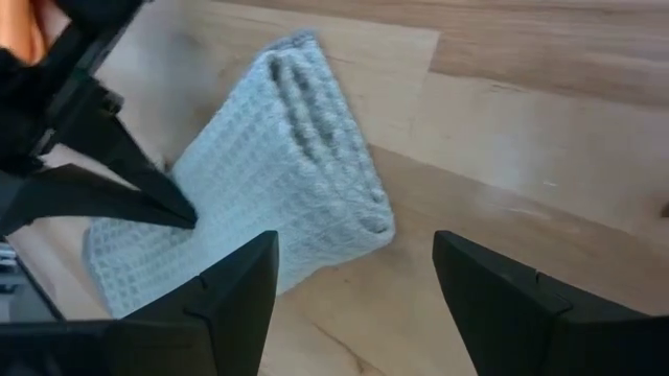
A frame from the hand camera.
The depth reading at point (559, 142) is 9.7 cm.
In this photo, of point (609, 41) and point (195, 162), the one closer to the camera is point (609, 41).
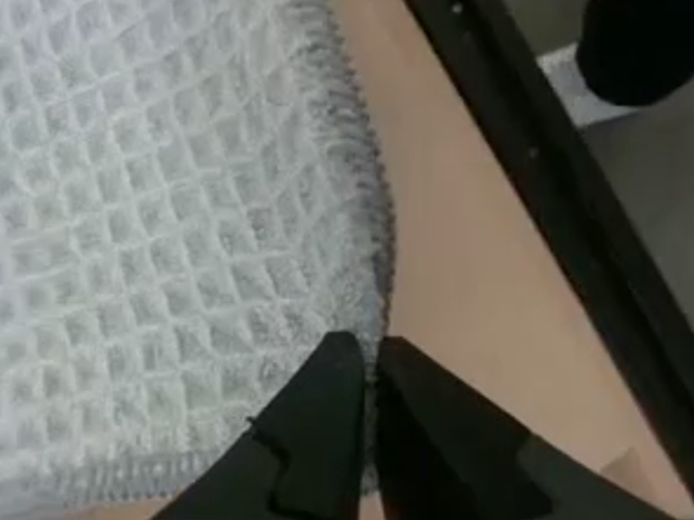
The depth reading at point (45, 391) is 13.9 cm.
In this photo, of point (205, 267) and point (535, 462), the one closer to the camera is point (535, 462).
